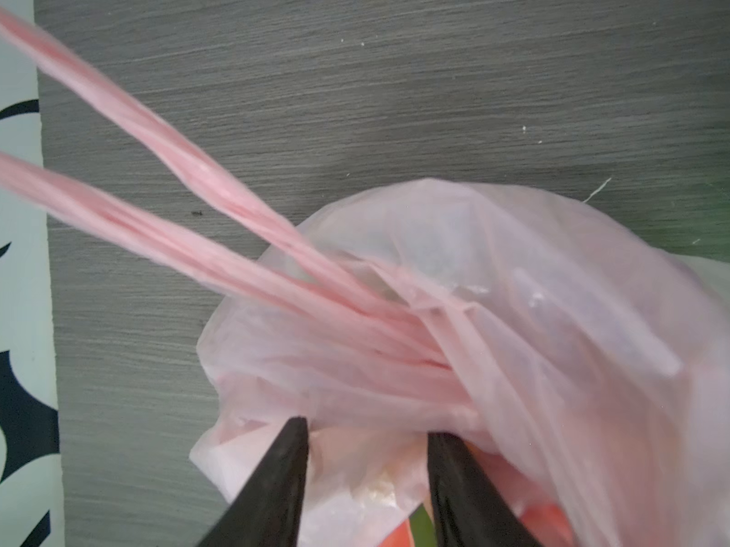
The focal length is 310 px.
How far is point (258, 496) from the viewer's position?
65 mm

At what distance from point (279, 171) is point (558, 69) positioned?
194 millimetres

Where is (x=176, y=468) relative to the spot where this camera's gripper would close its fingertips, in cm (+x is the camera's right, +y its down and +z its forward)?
(-15.5, 10.4, 16.3)

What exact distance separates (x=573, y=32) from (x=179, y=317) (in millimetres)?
334

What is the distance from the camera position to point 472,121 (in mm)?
198

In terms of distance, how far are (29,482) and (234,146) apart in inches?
15.29

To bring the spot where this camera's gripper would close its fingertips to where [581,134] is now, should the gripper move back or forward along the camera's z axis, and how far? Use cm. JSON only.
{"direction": "forward", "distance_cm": 9.1}

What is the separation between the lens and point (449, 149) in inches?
7.94

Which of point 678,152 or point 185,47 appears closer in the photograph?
point 678,152

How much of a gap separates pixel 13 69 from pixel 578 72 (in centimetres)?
49.4

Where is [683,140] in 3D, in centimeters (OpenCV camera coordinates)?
(18.8, -7.4, 17.8)

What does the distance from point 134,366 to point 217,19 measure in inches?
10.54

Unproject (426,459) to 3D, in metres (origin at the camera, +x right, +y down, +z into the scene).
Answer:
(0.019, 0.054, 0.097)

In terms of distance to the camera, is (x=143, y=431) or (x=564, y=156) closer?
(x=564, y=156)

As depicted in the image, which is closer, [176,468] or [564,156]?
[564,156]

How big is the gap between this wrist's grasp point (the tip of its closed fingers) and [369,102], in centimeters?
19.5

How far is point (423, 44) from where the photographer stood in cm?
19.9

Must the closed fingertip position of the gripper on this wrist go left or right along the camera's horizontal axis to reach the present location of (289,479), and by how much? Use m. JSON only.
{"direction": "left", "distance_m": 0.017}

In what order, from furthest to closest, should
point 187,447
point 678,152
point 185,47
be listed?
point 187,447 > point 185,47 > point 678,152

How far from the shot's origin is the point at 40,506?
0.329 meters

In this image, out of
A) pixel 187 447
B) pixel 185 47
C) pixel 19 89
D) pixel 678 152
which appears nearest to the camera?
pixel 678 152

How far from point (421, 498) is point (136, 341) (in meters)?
0.265

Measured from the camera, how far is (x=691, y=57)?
0.570 ft

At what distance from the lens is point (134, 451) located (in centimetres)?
26.5

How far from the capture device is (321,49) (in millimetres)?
211

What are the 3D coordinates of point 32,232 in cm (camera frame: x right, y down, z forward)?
(-34.3, -4.0, 31.2)

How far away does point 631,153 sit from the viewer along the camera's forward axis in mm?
183
